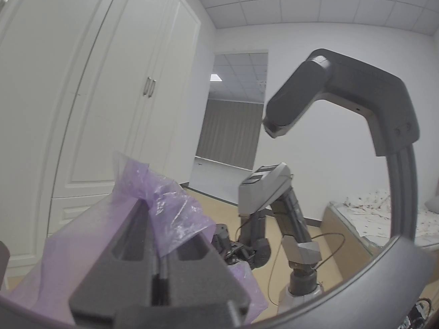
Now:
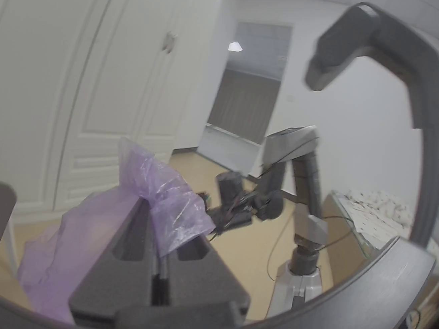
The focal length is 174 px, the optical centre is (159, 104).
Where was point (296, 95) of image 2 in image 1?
hidden
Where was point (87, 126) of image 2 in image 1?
[74, 176]
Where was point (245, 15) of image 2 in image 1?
[222, 48]
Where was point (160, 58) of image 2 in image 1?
[141, 103]
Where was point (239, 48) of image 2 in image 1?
[219, 79]
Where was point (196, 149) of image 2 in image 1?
[187, 185]
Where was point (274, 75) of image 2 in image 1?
[256, 99]
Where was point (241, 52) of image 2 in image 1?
[222, 82]
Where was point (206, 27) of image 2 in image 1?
[184, 67]
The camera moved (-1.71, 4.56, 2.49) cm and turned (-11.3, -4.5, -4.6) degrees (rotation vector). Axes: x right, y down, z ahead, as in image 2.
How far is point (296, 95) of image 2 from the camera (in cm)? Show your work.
Match in image 1: hidden, so can't triangulate
Estimated depth ≈ 197.6 cm
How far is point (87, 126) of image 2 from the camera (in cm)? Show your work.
Match in image 1: (74, 176)
Lens distortion: too large to triangulate
Estimated depth ≈ 70.5 cm
